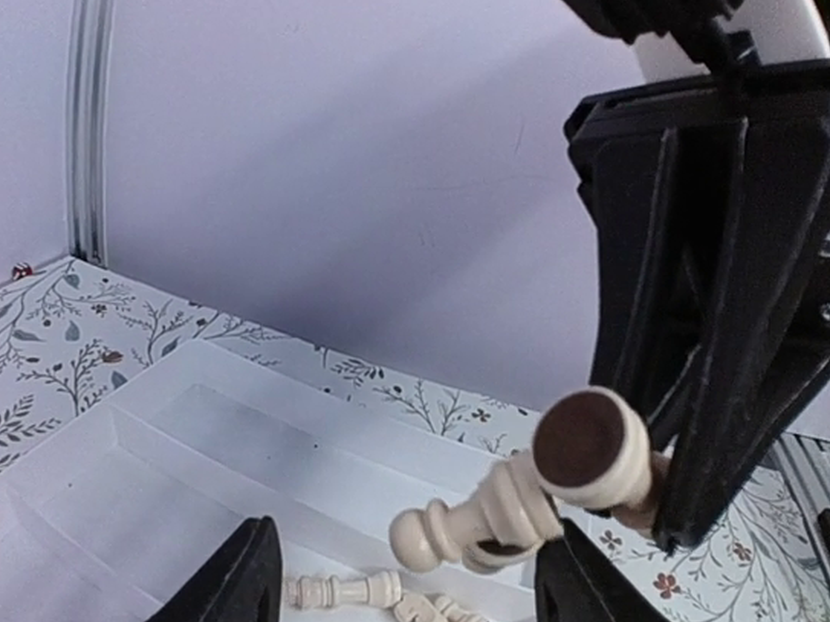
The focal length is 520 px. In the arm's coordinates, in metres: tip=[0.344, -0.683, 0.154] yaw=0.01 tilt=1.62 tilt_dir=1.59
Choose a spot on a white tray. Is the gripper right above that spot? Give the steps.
White tray: pixel (69, 547)
Spot straight below the gripper: below the picture
Offset right in the picture ~ -0.129 m
Offset up in the picture ~ 0.048 m
Picture right, in the arm's axes = (cos(yaw), sin(yaw)) = (cos(0.01), sin(0.01)) = (1.000, 0.010)
Picture up, in the arm's axes = (-sin(yaw), cos(yaw)) = (-0.010, 1.000)
Move = offset right * picture right + offset up * picture up = -0.129 * (1.000, 0.010) + 0.048 * (-0.010, 1.000) = (-0.129, 0.047) m
Target = tip + move = (0.344, -0.683) + (-0.129, 0.047) = (0.215, -0.636) m
Distance to move = sqrt((-0.129)**2 + 0.047**2) = 0.137 m
Lined up (within 0.02 m)? 0.137 >= 0.02, so no
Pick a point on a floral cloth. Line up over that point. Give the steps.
Floral cloth: pixel (22, 359)
Spot straight below the gripper: below the picture
Offset right in the picture ~ -0.259 m
Offset up in the picture ~ 0.191 m
Picture right, in the arm's axes = (cos(yaw), sin(yaw)) = (cos(0.01), sin(0.01)) = (1.000, 0.010)
Picture up, in the arm's axes = (-sin(yaw), cos(yaw)) = (-0.010, 1.000)
Move = offset right * picture right + offset up * picture up = -0.259 * (1.000, 0.010) + 0.191 * (-0.010, 1.000) = (-0.261, 0.188) m
Target = tip + move = (0.344, -0.683) + (-0.261, 0.188) = (0.083, -0.495) m
Distance to move = sqrt((-0.261)**2 + 0.188**2) = 0.322 m
Lined up before the move (within 0.02 m)? 0.322 >= 0.02, so no
